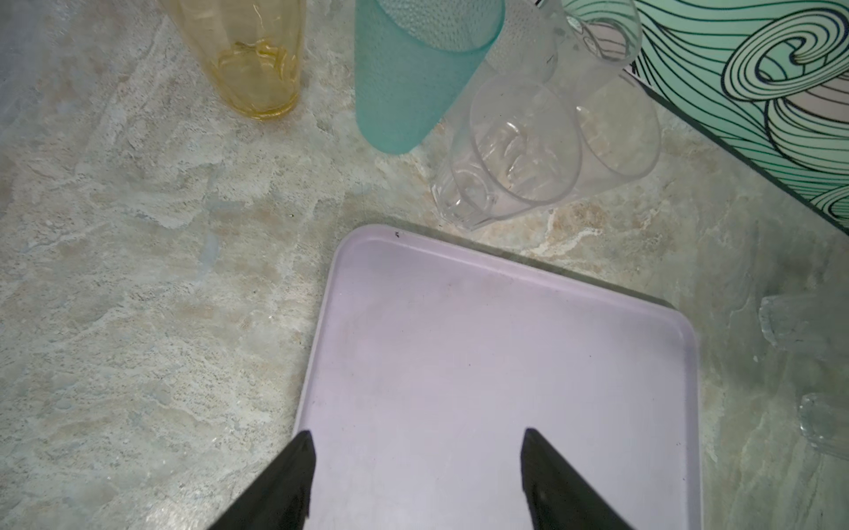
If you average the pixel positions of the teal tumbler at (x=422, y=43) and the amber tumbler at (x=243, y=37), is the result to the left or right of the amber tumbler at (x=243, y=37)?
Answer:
right
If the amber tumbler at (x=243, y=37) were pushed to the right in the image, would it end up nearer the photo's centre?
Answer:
yes
